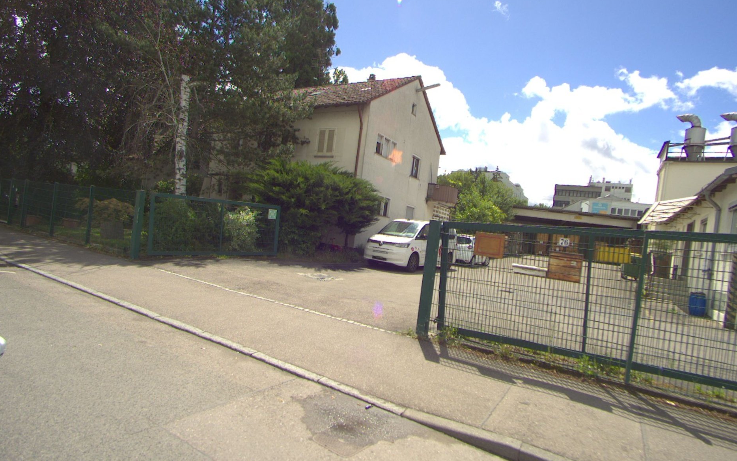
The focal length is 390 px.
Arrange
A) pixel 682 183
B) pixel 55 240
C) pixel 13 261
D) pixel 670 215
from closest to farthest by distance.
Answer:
pixel 13 261 → pixel 55 240 → pixel 670 215 → pixel 682 183

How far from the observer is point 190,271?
9.20m

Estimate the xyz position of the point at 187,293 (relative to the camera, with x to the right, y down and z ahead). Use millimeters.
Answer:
(-3355, 1123, 7198)

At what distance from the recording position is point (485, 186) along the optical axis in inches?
1577

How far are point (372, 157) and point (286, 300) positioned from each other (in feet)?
38.8

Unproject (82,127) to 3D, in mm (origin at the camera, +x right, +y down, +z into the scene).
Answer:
(-11550, -4006, 15928)

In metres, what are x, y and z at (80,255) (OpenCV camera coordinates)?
(-7.46, 0.62, 10.13)

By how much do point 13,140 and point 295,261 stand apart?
12099mm

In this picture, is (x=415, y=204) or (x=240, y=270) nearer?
(x=240, y=270)

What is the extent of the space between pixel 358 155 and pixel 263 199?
560 centimetres

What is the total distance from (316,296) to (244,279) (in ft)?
6.88

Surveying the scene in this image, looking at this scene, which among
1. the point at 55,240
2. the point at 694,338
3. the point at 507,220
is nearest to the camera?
the point at 694,338

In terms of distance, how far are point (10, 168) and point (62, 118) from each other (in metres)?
2.63

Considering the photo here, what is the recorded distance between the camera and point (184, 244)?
11.1m

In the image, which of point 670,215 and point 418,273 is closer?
point 418,273

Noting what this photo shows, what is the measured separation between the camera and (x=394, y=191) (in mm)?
20321

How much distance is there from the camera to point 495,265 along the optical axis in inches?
208

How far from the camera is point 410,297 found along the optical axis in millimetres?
8855

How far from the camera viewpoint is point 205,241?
1140cm

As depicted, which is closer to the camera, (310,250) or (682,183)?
(310,250)

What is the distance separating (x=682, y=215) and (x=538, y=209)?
986 inches

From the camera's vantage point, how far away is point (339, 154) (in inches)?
725

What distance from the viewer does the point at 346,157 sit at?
716 inches
